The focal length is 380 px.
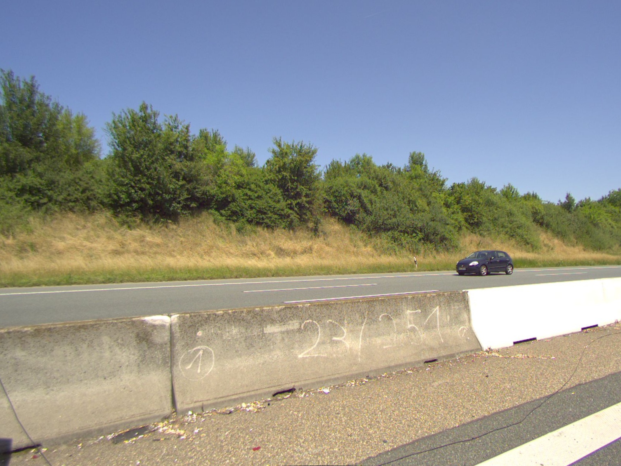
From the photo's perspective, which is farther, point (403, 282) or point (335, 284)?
point (403, 282)

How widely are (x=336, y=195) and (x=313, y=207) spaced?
95.1 inches

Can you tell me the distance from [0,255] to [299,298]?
16924 millimetres

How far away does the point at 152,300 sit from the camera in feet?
35.1

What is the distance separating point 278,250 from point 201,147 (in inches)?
398

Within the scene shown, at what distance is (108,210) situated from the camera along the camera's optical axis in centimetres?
2422

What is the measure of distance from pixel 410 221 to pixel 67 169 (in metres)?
26.9

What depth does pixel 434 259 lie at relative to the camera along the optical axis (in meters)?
29.1

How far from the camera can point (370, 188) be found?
3556cm

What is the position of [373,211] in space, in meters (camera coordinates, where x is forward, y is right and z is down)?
(33.15, 5.56, -1.78)

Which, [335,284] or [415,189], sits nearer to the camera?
[335,284]

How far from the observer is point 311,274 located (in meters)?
20.9

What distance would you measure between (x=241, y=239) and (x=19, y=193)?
42.6ft

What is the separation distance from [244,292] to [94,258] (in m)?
10.3

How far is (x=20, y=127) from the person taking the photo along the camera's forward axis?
23152 millimetres

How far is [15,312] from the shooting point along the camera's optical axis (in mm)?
8925

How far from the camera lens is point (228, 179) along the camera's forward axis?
1132 inches

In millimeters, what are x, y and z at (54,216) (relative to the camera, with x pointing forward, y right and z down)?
(23091, -15011, -917)

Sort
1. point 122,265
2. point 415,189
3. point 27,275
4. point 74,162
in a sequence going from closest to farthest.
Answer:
1. point 27,275
2. point 122,265
3. point 74,162
4. point 415,189

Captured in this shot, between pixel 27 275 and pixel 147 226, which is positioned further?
pixel 147 226

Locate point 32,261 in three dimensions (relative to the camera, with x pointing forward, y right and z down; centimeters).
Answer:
(1770, -1250, 126)

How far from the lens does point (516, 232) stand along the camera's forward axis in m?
42.9

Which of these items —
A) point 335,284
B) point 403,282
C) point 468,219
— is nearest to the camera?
point 335,284
